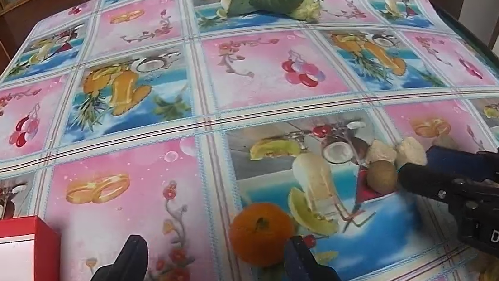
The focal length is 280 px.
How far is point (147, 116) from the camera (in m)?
0.234
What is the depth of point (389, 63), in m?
0.259
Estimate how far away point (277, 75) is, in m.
0.252
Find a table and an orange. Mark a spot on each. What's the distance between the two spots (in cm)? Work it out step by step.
Table: pixel (138, 178), depth ≈ 19.7 cm
Orange: pixel (261, 234), depth ≈ 13.6 cm
Difference across the image ≈ 8.3 cm
Depth difference = 19.7 − 13.6 = 6.1 cm
Distance = √(difference across the image² + depth difference²) = √(8.3² + 6.1²) = 10.3 cm
